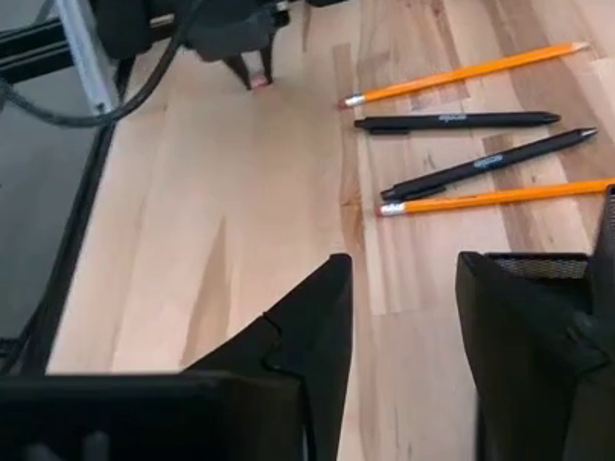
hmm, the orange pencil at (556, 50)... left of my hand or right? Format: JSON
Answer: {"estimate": "right"}
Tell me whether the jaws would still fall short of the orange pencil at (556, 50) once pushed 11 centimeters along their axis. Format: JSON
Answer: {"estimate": true}
